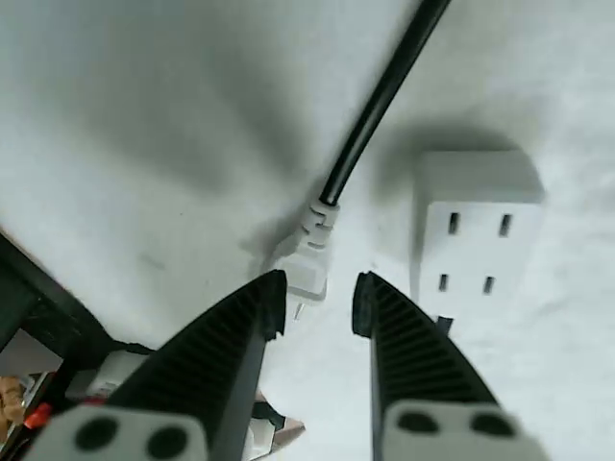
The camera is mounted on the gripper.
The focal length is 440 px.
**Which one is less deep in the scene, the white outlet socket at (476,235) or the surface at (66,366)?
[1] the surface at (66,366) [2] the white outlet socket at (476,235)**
[2]

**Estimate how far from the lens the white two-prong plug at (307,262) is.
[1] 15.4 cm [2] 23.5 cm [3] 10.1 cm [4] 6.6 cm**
[1]

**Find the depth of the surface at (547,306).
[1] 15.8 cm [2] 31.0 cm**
[1]

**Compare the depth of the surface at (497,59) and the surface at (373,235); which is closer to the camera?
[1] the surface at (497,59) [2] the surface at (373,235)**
[1]

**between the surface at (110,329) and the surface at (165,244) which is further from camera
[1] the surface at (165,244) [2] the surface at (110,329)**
[2]

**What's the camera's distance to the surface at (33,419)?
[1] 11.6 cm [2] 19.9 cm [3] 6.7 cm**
[2]

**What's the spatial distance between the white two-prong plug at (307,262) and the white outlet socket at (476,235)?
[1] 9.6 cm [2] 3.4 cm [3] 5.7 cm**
[3]

